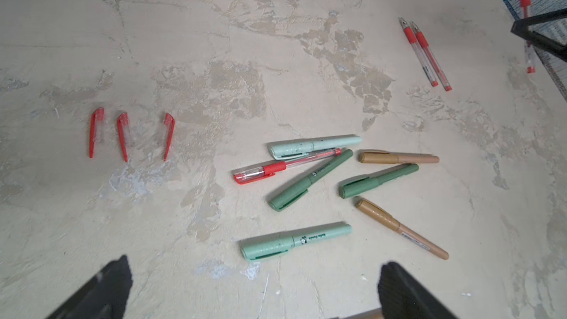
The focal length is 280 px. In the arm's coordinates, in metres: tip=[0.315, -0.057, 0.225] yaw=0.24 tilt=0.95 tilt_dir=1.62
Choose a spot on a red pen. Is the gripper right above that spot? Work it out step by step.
Red pen: pixel (254, 173)
Where the gripper would land: (196, 271)
Gap right in the image ~ 0.058 m
Gap up in the image ~ 0.095 m
Image right, in the arm's axes = (cos(yaw), sin(yaw)) = (cos(0.24), sin(0.24)) = (0.971, 0.238)
Image up, in the arm's axes = (-sin(yaw), cos(yaw)) = (-0.238, 0.971)
Move = gap right * image right + gap up * image up = 0.058 * (0.971, 0.238) + 0.095 * (-0.238, 0.971) = (0.034, 0.106) m
Target = tip + move = (0.315, -0.057) + (0.034, 0.106) = (0.349, 0.049) m
Length of the move = sqrt(0.034**2 + 0.106**2) = 0.111 m
Lined up (within 0.02 m)? 0.111 >= 0.02, so no
